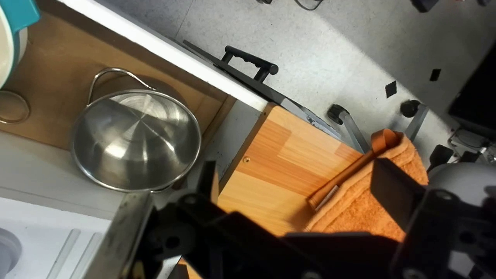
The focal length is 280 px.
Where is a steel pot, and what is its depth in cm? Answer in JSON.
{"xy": [136, 134], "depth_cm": 30.3}
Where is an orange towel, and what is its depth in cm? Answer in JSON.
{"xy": [352, 212], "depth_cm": 35.5}
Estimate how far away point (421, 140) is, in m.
1.32
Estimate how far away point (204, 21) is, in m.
0.77
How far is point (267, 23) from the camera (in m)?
0.84
